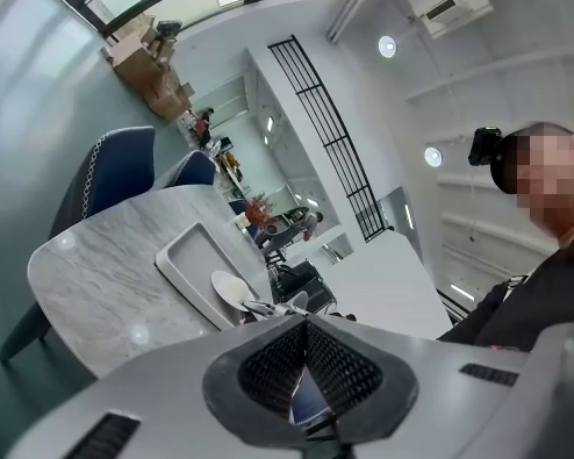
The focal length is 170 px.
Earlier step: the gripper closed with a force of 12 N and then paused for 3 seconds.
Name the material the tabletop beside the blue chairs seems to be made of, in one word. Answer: Marble
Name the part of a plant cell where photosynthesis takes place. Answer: The chloroplast
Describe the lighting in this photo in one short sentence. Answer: The room is brightly lit, with ceiling lights on and daylight coming in.
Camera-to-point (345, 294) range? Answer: 3.35 m or so.
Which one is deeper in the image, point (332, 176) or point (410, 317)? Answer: Looks like point (332, 176).
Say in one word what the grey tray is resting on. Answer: Table
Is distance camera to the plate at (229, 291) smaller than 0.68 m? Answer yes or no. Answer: Yes.
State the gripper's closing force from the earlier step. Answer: 12 N
